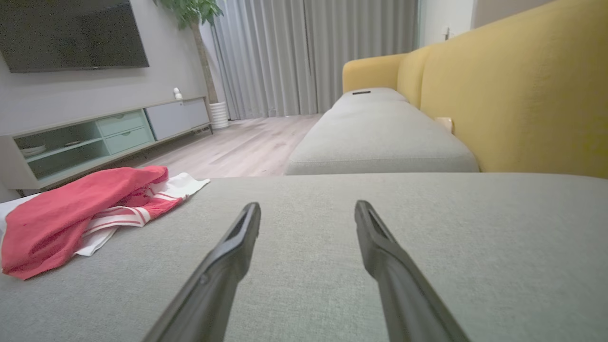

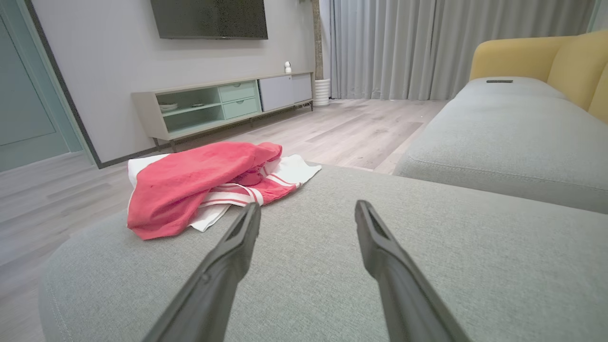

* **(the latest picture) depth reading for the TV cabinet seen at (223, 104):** 218 cm
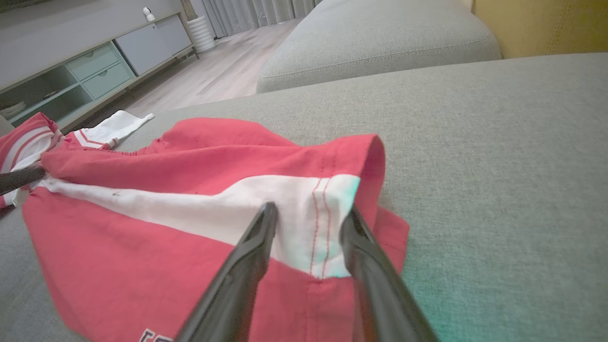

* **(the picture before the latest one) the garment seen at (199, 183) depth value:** 34 cm
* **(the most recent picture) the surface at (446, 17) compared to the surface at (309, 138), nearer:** the surface at (309, 138)
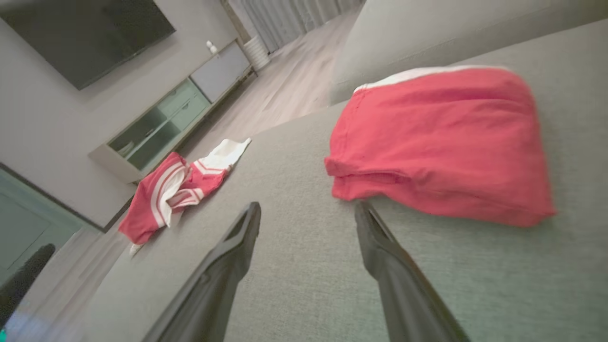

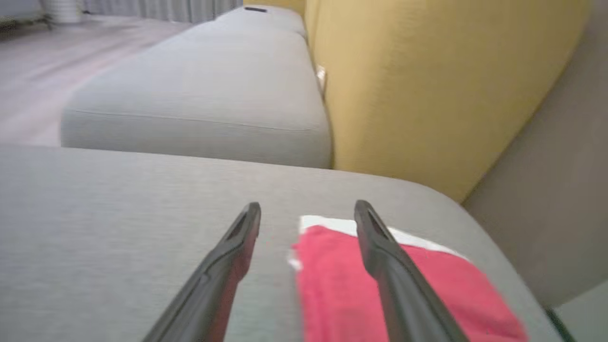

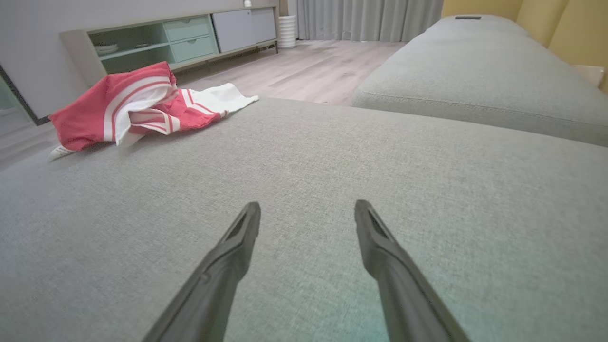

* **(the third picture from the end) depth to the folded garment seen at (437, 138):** 17 cm
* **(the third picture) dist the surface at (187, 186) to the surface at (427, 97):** 24 cm
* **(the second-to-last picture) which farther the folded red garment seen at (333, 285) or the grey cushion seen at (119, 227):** the grey cushion
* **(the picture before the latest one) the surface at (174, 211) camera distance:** 22 cm
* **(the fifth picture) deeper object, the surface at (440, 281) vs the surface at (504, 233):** the surface at (504, 233)
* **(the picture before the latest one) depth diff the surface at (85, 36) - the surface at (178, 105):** 157 cm
